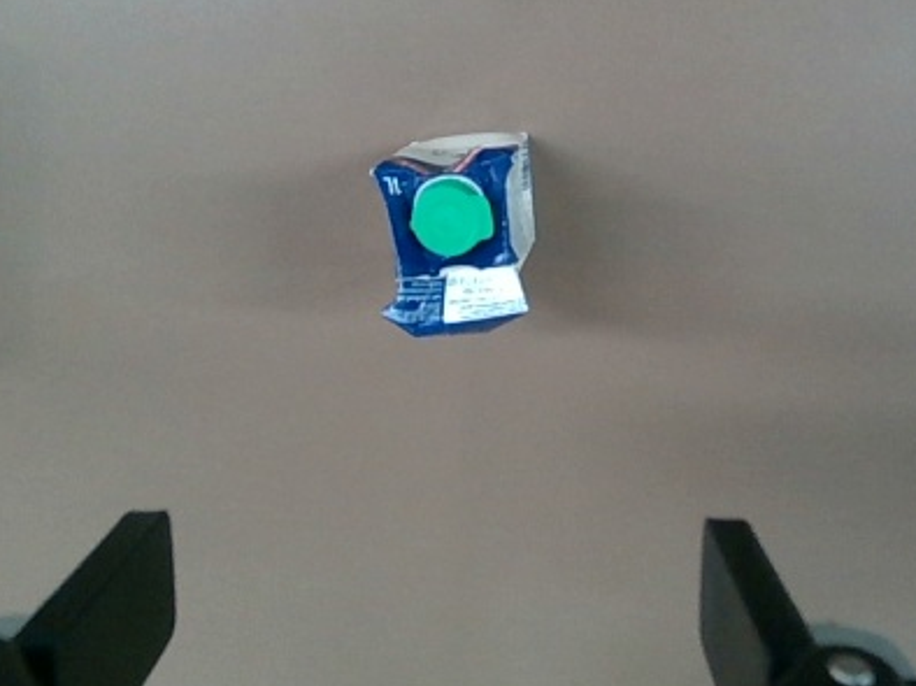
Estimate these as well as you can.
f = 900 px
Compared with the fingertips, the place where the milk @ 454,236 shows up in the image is higher.
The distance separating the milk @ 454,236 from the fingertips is 22 cm.
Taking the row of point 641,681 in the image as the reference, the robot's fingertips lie above it.
